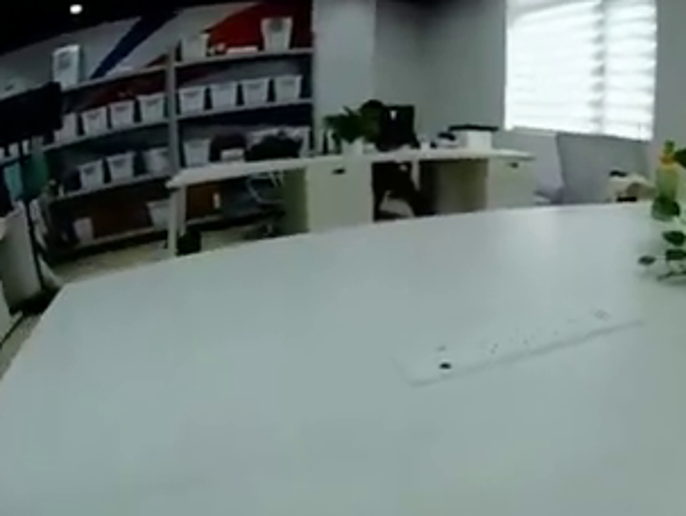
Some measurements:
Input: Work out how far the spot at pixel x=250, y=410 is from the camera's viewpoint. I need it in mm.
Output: Relative to the camera, the spot at pixel x=250, y=410 sits at a depth of 384 mm.
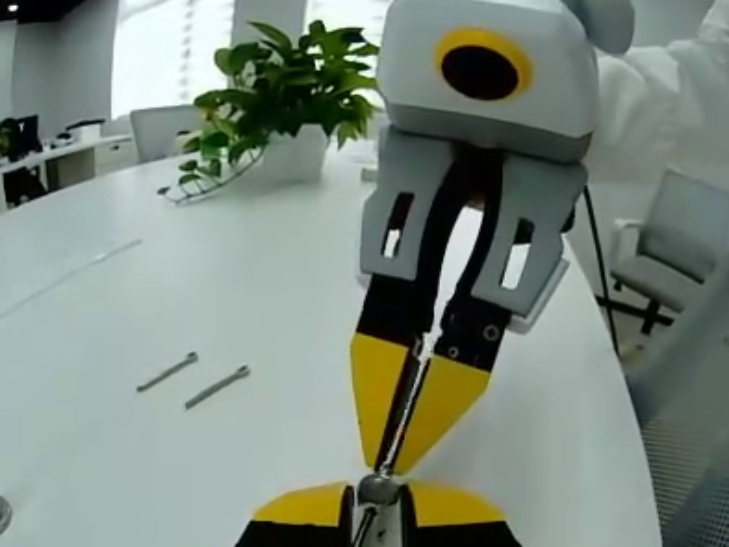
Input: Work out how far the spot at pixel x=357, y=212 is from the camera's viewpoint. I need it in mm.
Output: Relative to the camera, the spot at pixel x=357, y=212 sits at a depth of 638 mm.
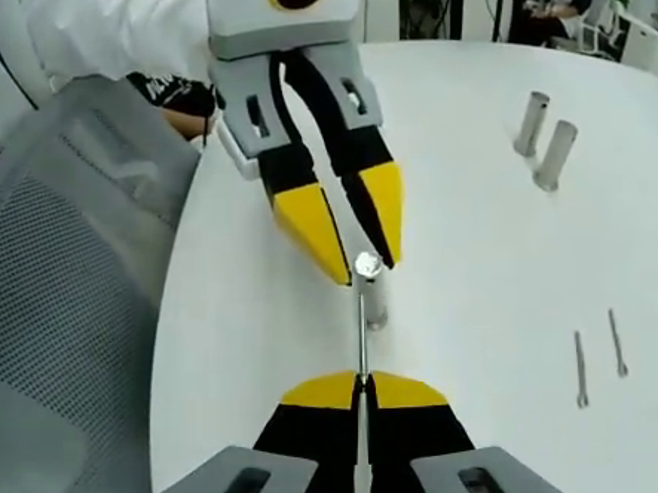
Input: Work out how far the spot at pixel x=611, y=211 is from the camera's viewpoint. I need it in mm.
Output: Relative to the camera, the spot at pixel x=611, y=211 sits at a depth of 203 mm.
